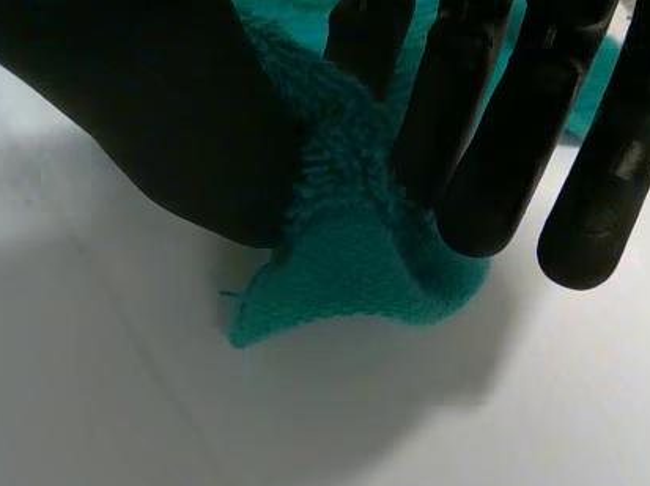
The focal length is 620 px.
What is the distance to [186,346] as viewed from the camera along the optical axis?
107 mm

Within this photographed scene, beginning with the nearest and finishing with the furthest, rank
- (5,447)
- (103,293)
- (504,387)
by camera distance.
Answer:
(5,447)
(103,293)
(504,387)

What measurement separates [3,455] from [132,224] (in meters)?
0.046

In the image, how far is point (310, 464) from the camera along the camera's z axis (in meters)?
0.105

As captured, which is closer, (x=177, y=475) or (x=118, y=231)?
(x=177, y=475)

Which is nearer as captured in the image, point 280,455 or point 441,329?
point 280,455

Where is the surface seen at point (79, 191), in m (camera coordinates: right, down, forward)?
(-0.044, -0.009, 0.116)

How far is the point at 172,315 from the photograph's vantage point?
110 millimetres

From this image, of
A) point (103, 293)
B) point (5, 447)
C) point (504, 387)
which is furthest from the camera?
point (504, 387)

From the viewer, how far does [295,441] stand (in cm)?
10.7

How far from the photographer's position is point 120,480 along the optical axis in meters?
0.090

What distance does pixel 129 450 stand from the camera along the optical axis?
0.304ft

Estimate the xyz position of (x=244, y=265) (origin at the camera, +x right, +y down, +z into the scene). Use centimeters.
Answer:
(-1.5, 0.4, 12.4)

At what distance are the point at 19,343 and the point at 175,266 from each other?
0.097ft

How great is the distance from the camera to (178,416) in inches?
3.91

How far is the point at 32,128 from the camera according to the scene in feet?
0.391

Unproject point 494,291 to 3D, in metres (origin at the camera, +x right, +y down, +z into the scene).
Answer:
(0.046, 0.013, 0.162)

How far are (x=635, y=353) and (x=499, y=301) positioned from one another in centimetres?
5.5

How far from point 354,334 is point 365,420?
0.019 m

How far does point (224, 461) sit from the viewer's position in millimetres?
99

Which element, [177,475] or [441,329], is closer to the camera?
[177,475]

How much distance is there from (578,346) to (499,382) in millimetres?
39

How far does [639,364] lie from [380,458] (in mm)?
107
